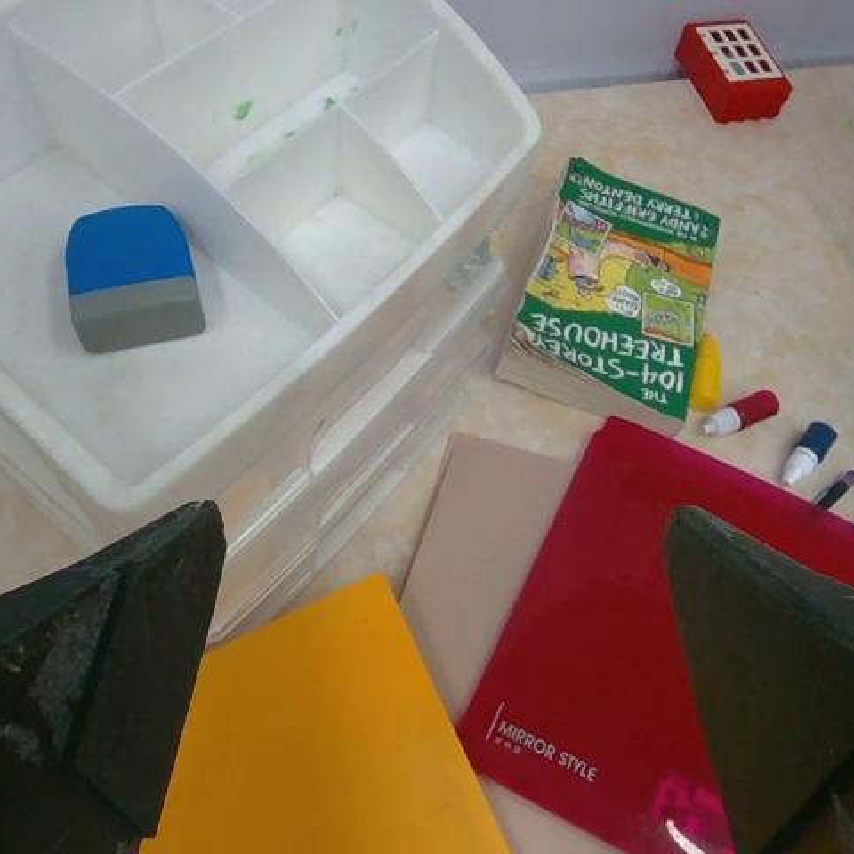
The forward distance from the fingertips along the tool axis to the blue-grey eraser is 139 mm.
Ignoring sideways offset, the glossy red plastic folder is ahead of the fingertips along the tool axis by 56 mm.
